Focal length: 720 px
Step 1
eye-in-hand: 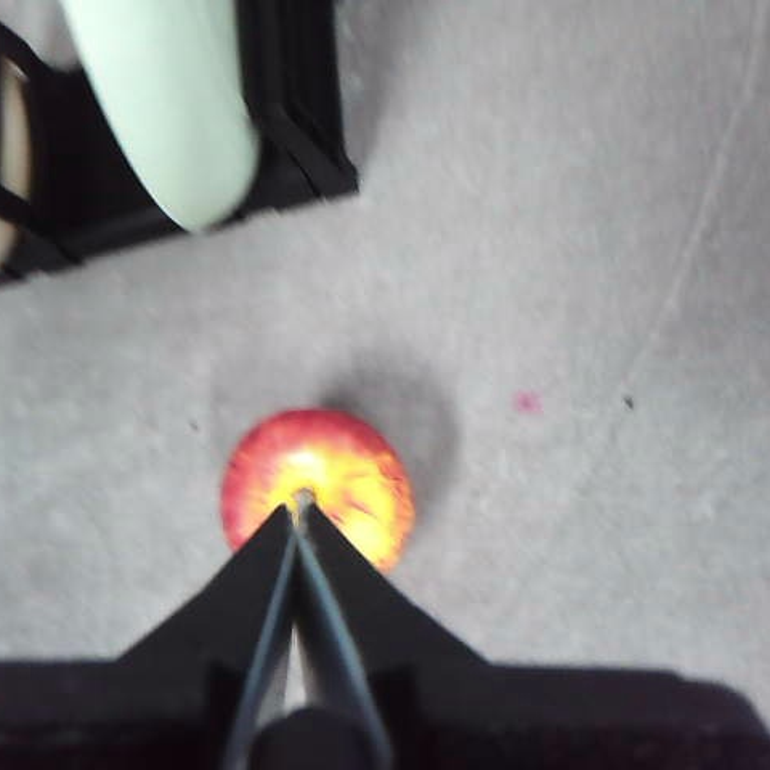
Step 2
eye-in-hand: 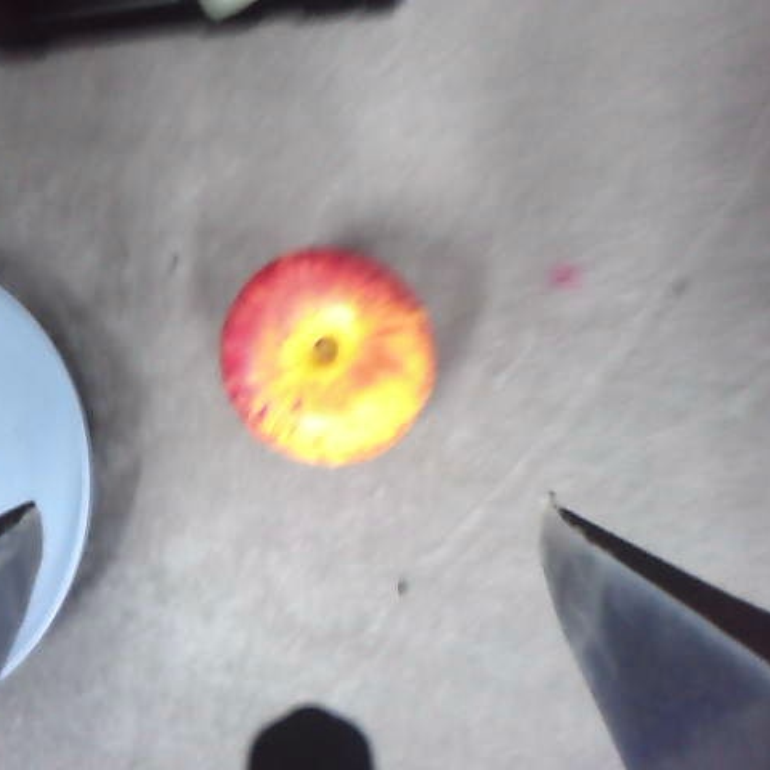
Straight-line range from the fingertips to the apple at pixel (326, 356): 10.6 centimeters.
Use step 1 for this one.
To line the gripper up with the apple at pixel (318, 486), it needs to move 0.7 centimeters right.
